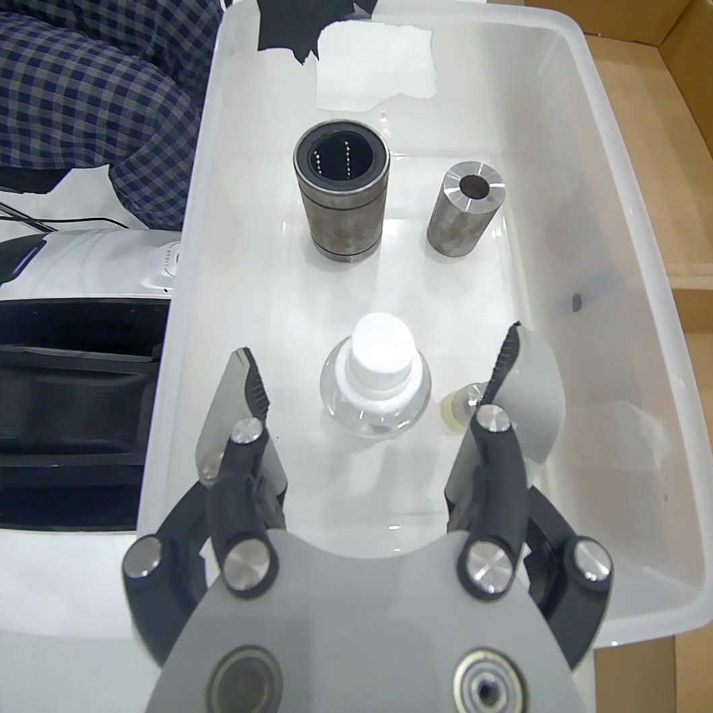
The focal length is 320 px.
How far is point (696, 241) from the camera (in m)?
0.242
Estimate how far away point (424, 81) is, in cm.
20.1
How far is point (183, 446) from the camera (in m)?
0.113
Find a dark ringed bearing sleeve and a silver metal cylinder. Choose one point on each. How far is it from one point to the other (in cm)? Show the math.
Dark ringed bearing sleeve: at (340, 194), depth ≈ 16.3 cm
Silver metal cylinder: at (466, 210), depth ≈ 18.5 cm
Offset across the image ≈ 7.1 cm
Depth offset = 18.5 − 16.3 = 2.2 cm
Straight-line distance = √(offset across the image² + depth offset²) = √(7.1² + 2.2²) = 7.4 cm
